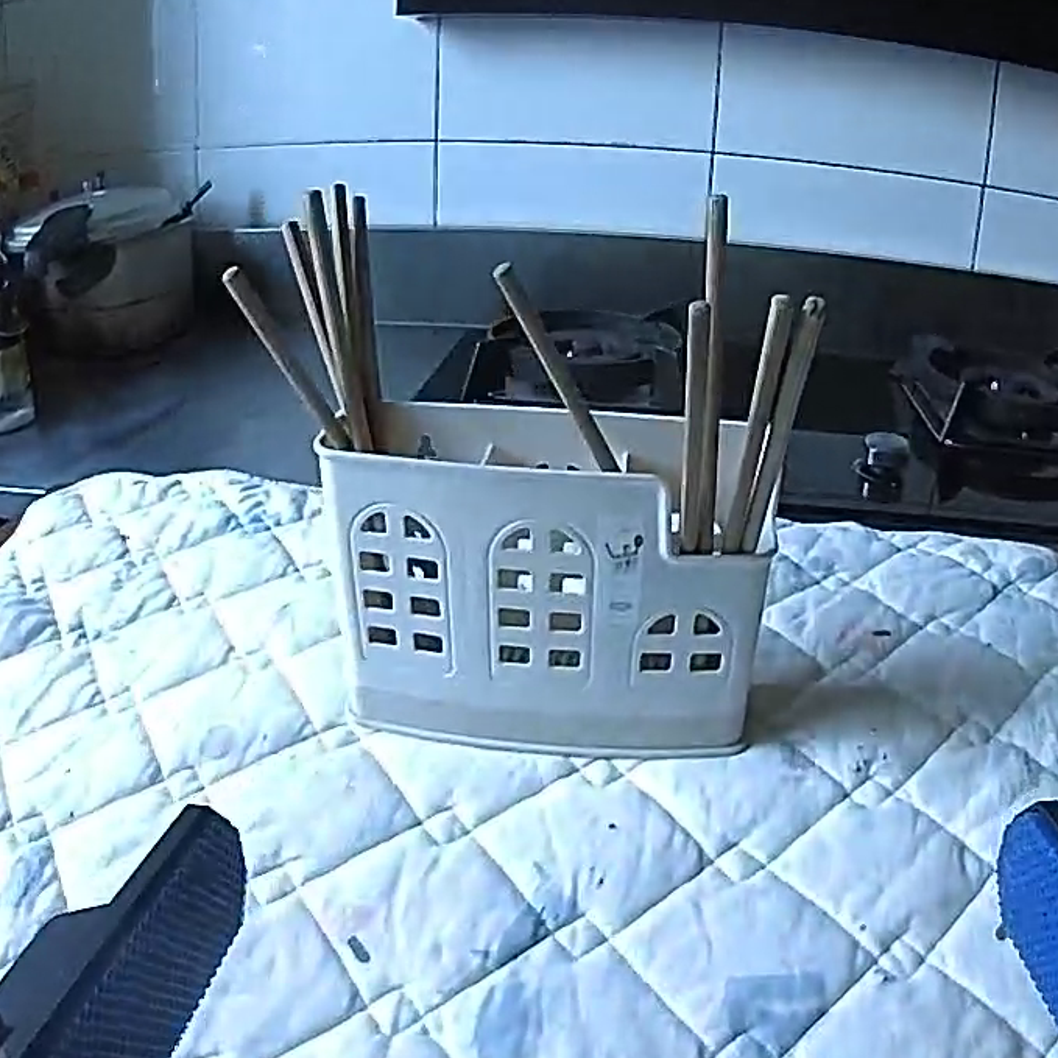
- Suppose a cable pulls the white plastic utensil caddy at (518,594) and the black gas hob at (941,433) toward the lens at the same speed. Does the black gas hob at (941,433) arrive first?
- No
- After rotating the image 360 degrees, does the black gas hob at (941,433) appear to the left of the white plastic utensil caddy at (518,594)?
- No
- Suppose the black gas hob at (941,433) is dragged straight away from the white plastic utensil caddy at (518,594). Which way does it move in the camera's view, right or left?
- Right
